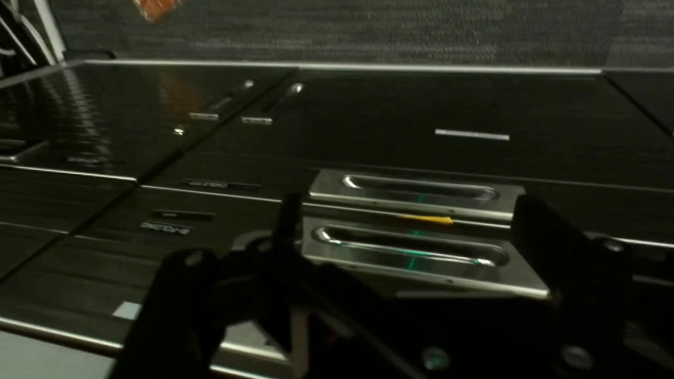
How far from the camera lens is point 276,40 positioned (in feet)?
3.60

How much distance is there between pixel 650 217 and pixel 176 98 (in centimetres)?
71.5

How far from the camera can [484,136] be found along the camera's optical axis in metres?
0.52

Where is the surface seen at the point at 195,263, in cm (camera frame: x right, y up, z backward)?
(-3.8, -1.9, -10.4)

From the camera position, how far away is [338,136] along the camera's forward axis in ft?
1.77

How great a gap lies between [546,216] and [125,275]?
0.30 meters

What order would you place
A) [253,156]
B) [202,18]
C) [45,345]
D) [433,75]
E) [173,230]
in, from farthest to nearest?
[202,18]
[433,75]
[253,156]
[173,230]
[45,345]

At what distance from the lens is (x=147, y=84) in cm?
81.9

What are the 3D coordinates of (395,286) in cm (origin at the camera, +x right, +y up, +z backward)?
(4.1, -6.9, -28.0)

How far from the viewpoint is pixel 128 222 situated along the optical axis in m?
0.37

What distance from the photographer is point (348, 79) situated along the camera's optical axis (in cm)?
80.4

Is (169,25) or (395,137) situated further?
(169,25)

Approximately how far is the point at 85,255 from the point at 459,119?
499mm

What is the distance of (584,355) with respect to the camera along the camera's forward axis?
0.223 feet

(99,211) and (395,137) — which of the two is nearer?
(99,211)

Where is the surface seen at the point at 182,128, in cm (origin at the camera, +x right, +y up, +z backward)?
(-23.5, 9.5, -58.3)

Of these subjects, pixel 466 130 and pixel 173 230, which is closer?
pixel 173 230

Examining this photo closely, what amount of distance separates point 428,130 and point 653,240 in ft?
0.95

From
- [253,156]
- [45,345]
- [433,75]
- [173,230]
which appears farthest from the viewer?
[433,75]

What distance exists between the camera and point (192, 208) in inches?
15.16

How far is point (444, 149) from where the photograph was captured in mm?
489

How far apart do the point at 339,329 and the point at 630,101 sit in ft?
2.41

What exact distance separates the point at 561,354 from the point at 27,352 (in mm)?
297
